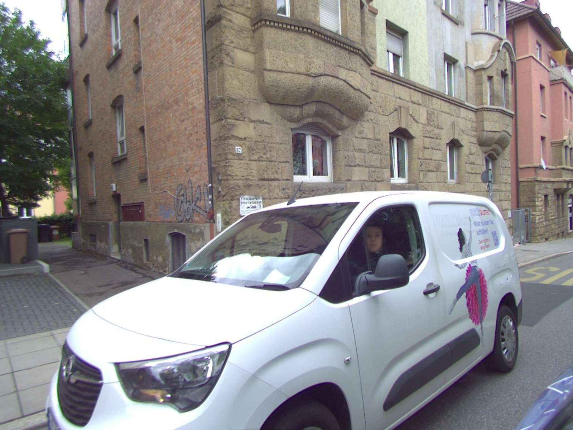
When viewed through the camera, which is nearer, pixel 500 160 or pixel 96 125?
pixel 96 125

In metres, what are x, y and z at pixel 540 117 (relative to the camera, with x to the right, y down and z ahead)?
(15.96, -5.89, 22.90)

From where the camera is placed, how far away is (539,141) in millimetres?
22783

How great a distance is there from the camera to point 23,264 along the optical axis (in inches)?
351

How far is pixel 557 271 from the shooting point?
34.4ft

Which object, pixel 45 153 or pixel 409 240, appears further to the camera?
pixel 45 153

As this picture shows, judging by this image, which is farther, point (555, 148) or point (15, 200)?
point (555, 148)

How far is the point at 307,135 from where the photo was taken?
8.87 metres

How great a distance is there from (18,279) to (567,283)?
1261cm

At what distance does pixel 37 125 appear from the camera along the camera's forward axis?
53.2 ft

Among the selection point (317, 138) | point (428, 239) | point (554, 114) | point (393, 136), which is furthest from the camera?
point (554, 114)

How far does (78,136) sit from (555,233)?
29.6m

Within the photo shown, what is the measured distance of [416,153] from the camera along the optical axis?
12075 mm

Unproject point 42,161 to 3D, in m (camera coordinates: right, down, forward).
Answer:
(-11.73, -2.47, 16.64)

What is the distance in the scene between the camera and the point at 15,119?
1756cm

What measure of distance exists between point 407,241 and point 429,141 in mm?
10625

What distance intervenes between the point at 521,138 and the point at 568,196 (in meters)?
9.08

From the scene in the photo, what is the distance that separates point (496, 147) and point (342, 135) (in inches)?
456

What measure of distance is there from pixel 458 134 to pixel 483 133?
224 centimetres

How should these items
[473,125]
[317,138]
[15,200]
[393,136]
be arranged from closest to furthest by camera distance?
[317,138], [393,136], [473,125], [15,200]

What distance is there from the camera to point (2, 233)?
948 centimetres

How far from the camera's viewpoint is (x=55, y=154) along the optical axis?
54.1 ft

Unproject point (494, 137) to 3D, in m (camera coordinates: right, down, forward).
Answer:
(9.15, -3.28, 15.97)
